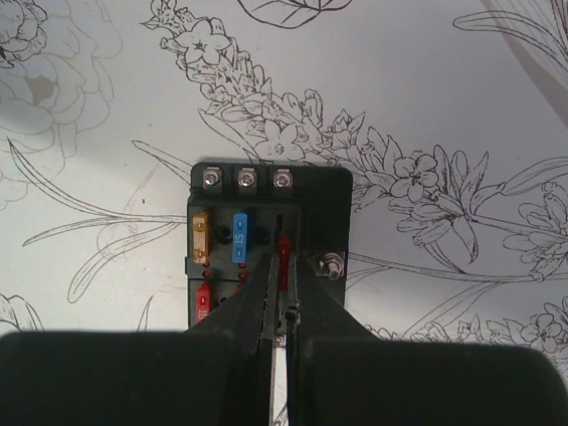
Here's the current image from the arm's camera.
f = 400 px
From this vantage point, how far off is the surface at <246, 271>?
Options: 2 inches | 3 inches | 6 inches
6 inches
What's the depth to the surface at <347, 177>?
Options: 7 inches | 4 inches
7 inches
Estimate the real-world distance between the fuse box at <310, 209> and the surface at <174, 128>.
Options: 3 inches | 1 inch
3 inches
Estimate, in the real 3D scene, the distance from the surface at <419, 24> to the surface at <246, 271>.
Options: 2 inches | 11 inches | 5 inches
5 inches
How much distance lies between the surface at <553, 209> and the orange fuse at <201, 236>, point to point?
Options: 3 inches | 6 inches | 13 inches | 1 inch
6 inches
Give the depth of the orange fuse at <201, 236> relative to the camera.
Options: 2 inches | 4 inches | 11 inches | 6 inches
6 inches
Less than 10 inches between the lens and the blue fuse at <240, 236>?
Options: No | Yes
Yes
